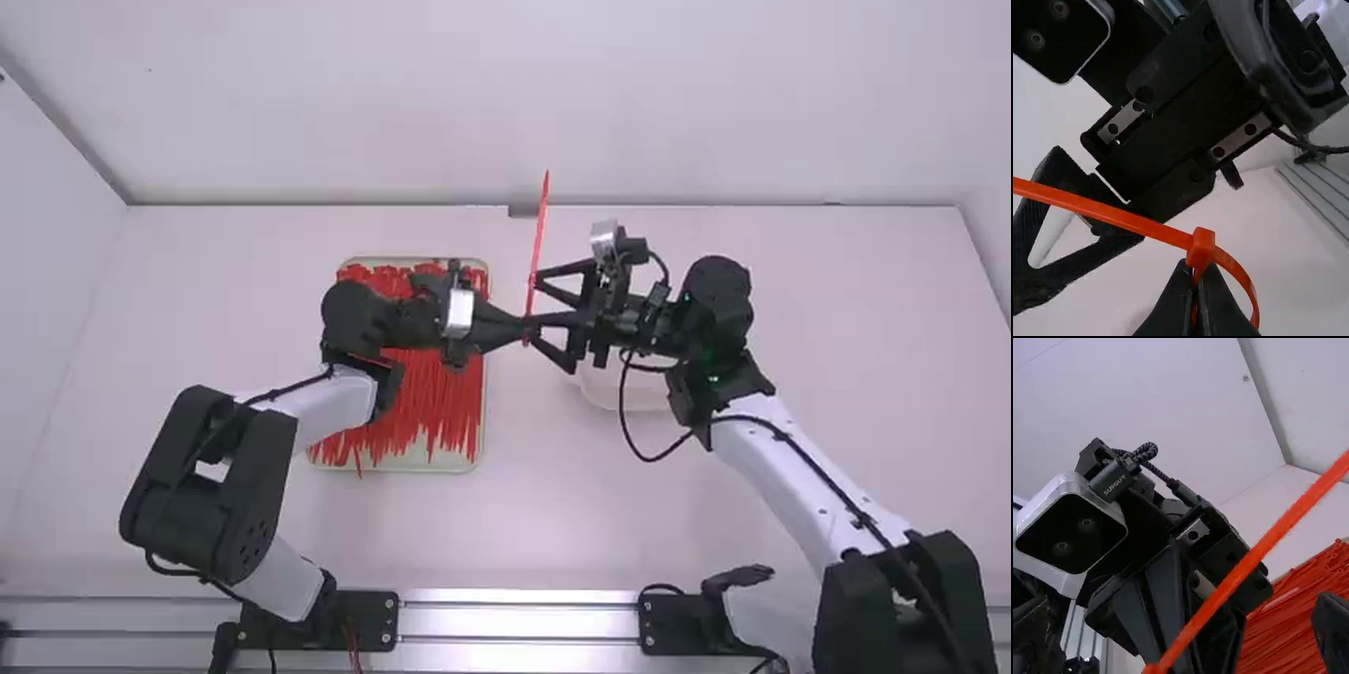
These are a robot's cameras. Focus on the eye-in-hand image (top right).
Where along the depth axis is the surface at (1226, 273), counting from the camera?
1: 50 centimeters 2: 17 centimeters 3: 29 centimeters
1
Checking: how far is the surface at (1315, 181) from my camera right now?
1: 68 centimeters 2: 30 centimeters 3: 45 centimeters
1
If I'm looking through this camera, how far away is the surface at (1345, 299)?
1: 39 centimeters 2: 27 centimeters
1
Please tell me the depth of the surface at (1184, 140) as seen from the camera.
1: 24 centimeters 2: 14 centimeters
2
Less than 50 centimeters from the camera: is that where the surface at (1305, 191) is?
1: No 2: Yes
1
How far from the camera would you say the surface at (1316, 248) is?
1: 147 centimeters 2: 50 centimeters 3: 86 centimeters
2
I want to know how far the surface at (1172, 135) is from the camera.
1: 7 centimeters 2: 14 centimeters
2
